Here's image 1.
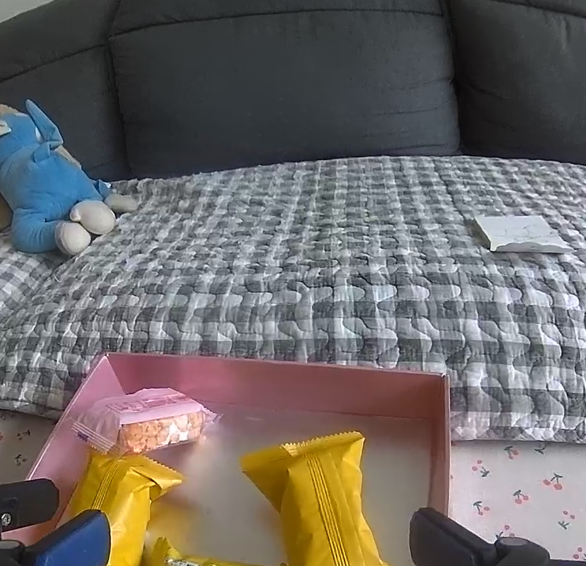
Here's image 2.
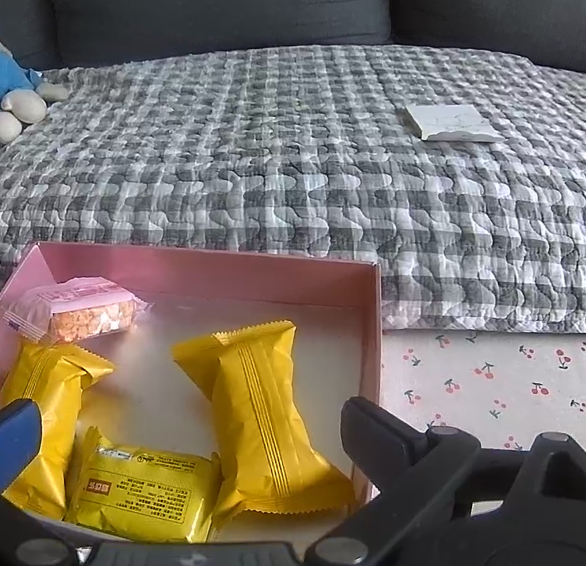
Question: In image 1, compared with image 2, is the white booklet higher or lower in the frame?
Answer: lower

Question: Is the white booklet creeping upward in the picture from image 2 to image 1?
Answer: no

